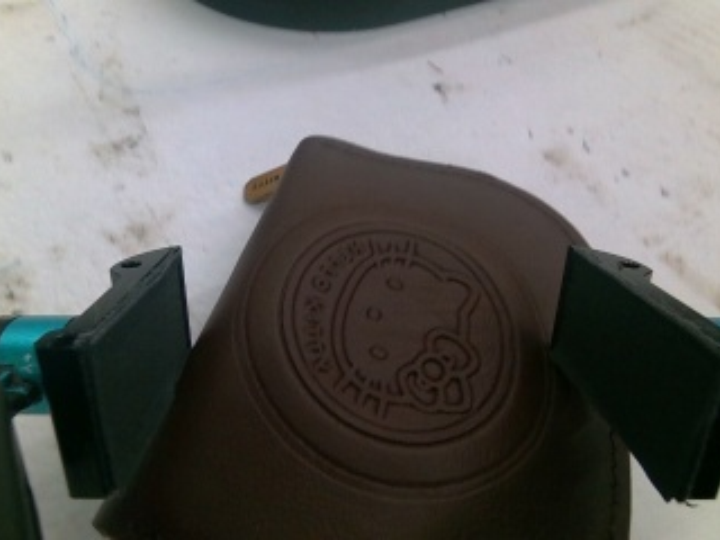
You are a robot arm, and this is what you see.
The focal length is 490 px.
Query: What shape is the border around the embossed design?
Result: Round, like a circle
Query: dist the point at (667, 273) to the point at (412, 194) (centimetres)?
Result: about 9.1 centimeters
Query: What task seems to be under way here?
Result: The gripper seems to be grasping or releasing a pouch.
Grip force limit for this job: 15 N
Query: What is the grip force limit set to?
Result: 15 N
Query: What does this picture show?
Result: A brown leather-look pouch embossed with a Hello Kitty design sits between two dark gripper jaws above a scuffed white surface.
